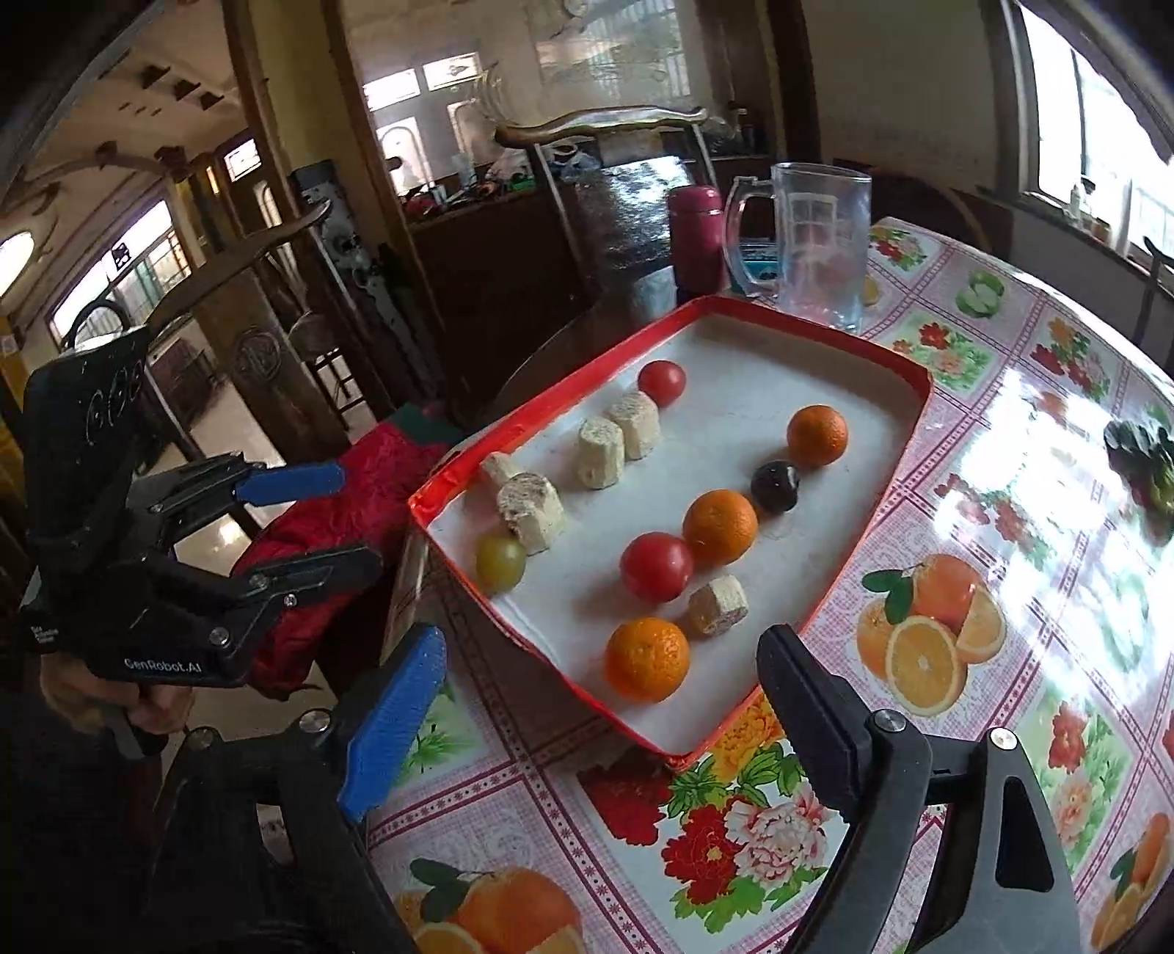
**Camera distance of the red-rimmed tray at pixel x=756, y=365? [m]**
0.317 m

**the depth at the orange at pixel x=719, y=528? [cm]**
19.5 cm

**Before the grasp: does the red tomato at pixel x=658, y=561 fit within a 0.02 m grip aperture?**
no

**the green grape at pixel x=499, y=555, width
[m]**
0.025 m

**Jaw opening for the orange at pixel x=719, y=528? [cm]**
3.4 cm

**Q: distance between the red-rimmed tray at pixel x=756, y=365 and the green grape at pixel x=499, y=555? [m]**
0.235 m

